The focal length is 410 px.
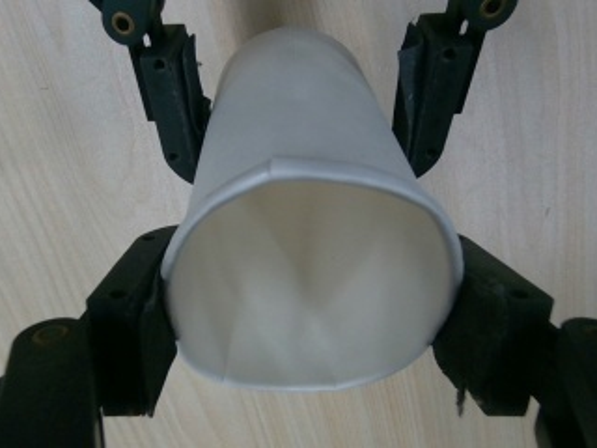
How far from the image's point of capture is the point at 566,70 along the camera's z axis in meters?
0.187

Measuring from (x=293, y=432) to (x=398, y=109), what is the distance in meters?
0.193

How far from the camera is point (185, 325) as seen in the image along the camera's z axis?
78mm

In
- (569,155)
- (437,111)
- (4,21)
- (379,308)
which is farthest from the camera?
(569,155)

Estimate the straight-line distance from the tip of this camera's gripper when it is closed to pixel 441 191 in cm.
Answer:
11.2

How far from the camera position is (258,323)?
0.089m

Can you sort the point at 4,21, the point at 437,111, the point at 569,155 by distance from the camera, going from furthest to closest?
the point at 569,155 > the point at 4,21 > the point at 437,111

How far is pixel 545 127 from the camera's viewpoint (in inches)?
7.63

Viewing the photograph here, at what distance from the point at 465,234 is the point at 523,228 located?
0.028m

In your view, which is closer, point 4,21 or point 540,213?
point 4,21

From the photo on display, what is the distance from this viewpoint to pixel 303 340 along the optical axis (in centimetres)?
9.0

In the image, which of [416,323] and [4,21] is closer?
[416,323]

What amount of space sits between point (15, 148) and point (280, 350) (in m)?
0.174

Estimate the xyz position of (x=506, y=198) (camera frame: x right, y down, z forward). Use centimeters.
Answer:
(9.9, -1.2, 20.2)

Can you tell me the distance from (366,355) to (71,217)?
0.169m

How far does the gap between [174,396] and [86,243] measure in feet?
0.326

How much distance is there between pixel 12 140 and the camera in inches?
7.16

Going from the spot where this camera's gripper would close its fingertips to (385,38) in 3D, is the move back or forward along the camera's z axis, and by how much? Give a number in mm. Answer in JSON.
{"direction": "forward", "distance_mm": 65}

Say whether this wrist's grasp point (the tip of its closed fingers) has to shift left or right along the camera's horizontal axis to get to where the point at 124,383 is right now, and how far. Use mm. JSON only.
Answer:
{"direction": "left", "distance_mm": 30}

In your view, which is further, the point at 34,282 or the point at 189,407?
the point at 189,407

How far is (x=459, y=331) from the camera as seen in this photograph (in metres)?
0.078

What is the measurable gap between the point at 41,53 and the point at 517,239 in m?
0.241

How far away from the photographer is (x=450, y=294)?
0.254 ft

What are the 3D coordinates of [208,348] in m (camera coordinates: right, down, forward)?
(-0.019, 0.026, 0.082)

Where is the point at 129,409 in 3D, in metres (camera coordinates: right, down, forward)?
(-0.030, 0.033, 0.070)

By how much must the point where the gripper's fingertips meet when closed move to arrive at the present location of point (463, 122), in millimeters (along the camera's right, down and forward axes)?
(75, -54, 77)

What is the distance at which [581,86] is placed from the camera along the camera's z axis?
190 mm
